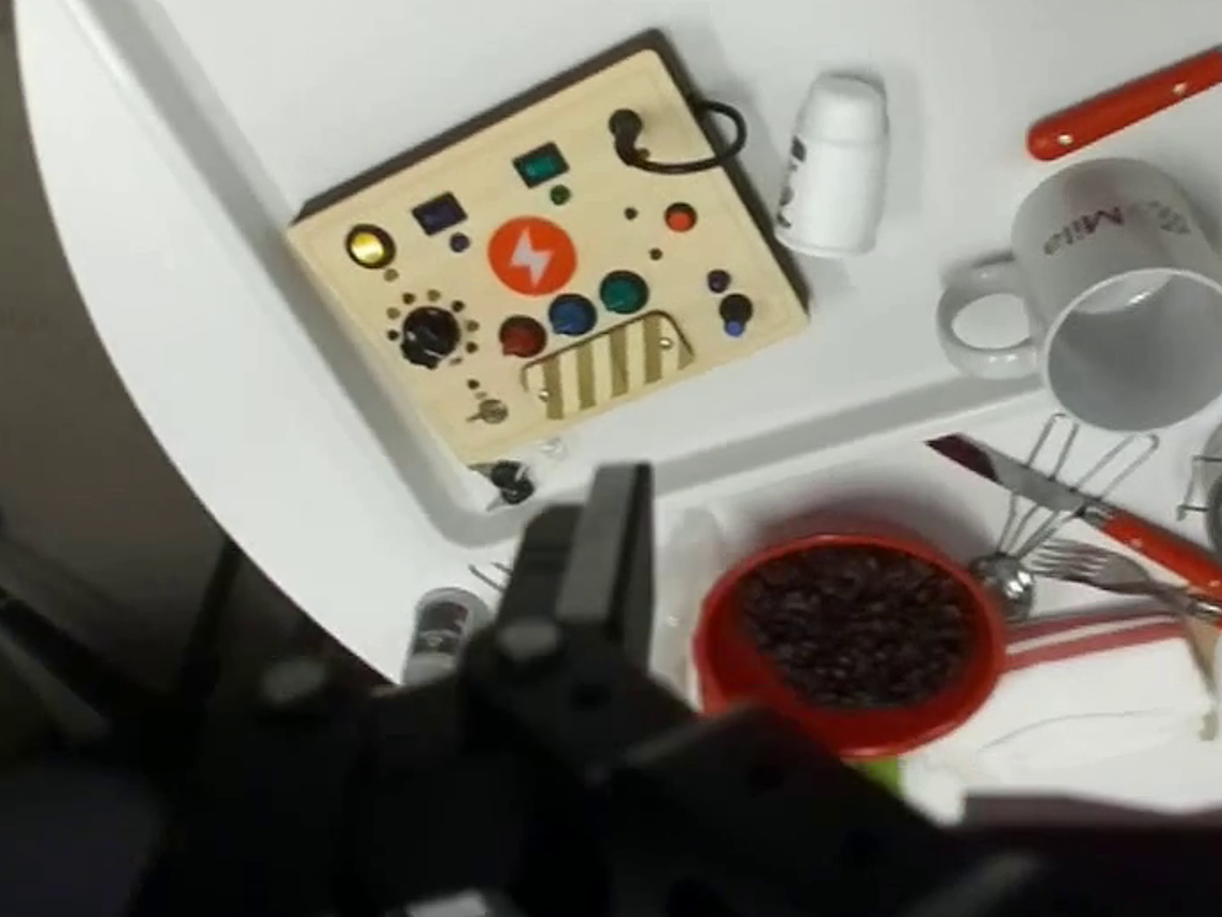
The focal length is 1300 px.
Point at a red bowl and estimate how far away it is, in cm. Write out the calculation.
Location: (869, 733)
Opposite edges: (693, 645), (1004, 645)
Size in pixels = 1004 − 693 = 311 px
Actual size ≈ 16.9 cm
Distance from the camera = focal length × actual size ÷ size in pixels = 1300 × 16.9 ÷ 311 = 70.6 cm
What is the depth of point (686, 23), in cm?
55.7
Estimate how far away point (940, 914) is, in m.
0.08
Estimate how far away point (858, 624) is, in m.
0.73
